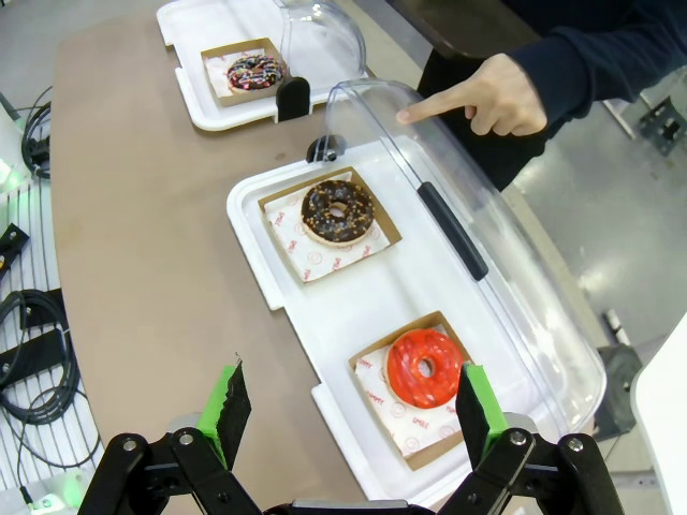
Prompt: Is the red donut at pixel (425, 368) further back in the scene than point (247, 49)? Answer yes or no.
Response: no

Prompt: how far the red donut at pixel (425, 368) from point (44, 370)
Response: approx. 589 millimetres

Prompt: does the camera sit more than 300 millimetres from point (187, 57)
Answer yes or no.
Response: yes

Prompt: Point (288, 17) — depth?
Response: approx. 439 millimetres

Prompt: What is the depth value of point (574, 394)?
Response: approx. 282 millimetres

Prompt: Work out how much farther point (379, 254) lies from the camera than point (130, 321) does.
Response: approx. 85 millimetres

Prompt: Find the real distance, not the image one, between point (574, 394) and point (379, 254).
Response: approx. 299 millimetres

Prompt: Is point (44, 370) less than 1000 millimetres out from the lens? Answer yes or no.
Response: yes

